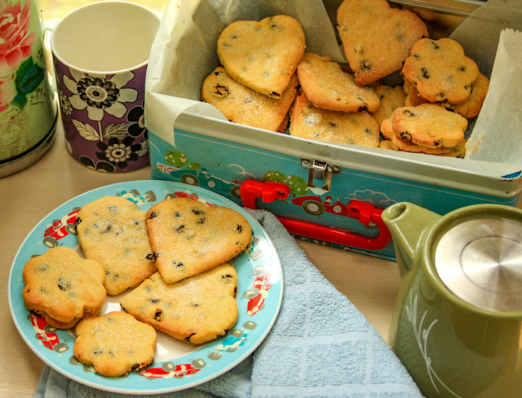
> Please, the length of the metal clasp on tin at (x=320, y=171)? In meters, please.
0.028
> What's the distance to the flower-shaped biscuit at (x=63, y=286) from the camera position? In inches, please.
22.6
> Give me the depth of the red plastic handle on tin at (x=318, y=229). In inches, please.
25.5
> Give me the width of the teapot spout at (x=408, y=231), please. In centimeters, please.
2.8
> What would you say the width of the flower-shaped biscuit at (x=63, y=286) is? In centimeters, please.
5.6
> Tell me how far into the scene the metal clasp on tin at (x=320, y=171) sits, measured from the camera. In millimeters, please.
602
